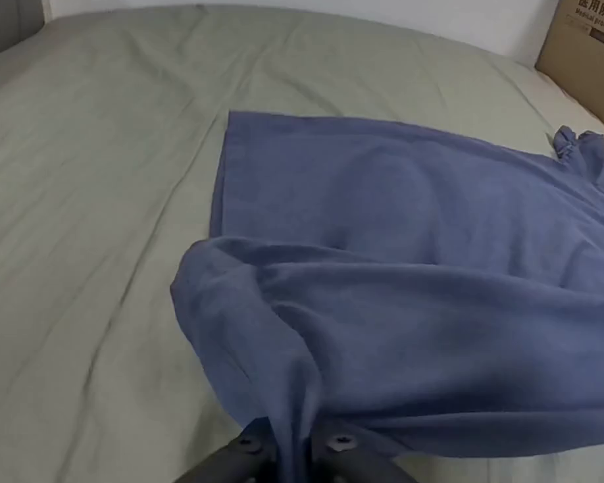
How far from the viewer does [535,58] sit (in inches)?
40.28

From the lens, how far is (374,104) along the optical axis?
0.444 m

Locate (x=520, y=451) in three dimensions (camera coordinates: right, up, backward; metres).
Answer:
(0.113, -0.105, -0.151)

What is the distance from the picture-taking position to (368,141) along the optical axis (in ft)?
1.101

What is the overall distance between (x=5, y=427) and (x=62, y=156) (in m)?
0.246

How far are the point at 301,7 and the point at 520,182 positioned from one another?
85.0 centimetres

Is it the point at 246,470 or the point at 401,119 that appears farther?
the point at 401,119

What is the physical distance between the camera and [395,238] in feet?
0.807

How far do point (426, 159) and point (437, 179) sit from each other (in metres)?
0.029

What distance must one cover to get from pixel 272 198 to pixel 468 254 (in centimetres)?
14.6

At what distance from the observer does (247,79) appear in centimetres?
45.1

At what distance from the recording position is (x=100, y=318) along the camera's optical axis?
0.187m

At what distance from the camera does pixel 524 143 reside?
460 mm

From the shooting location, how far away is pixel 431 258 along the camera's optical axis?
0.236 metres

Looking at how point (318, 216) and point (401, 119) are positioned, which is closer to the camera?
point (318, 216)

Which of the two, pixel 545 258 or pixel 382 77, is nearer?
pixel 545 258

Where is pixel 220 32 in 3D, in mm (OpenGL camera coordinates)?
(-150, 396, -629)

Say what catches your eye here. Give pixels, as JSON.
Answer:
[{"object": "shirt", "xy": [447, 307]}]
